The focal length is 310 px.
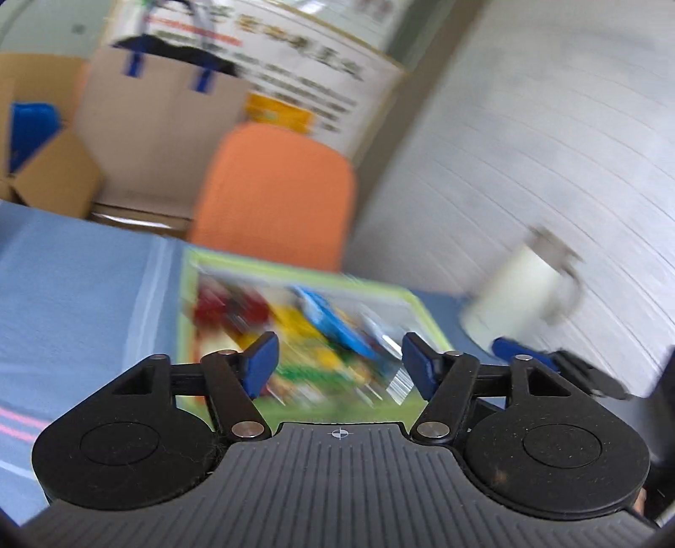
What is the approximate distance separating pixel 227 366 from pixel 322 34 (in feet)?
3.271

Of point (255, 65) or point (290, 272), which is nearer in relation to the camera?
point (290, 272)

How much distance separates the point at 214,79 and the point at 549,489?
800 millimetres

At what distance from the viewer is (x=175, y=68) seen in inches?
20.67

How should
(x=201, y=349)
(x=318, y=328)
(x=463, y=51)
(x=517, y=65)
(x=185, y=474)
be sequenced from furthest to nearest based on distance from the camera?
(x=463, y=51) > (x=517, y=65) > (x=318, y=328) > (x=201, y=349) > (x=185, y=474)

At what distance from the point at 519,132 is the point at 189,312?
0.842 m

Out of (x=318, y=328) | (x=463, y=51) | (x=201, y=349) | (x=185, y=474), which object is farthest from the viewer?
(x=463, y=51)

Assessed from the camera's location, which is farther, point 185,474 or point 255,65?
point 255,65

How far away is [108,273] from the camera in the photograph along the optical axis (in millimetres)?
289

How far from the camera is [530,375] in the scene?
8.3 centimetres

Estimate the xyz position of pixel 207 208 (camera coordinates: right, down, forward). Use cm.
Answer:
(-28.9, -12.2, 61.5)

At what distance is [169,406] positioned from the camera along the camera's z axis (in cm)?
6.3

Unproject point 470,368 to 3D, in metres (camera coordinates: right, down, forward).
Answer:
(0.040, 0.033, 0.091)

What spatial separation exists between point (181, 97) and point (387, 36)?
0.673 metres

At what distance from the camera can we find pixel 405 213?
103.4 cm

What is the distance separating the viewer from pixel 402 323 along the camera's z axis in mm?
408

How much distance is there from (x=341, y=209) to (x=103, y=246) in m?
0.561

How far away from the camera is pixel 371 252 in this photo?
1152mm

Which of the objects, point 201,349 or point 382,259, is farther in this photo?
point 382,259

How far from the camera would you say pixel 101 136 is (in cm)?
51.4

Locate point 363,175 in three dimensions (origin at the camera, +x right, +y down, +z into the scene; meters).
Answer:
(0.072, -0.337, 1.143)

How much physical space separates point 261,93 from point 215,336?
0.855 metres

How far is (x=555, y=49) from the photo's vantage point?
572mm
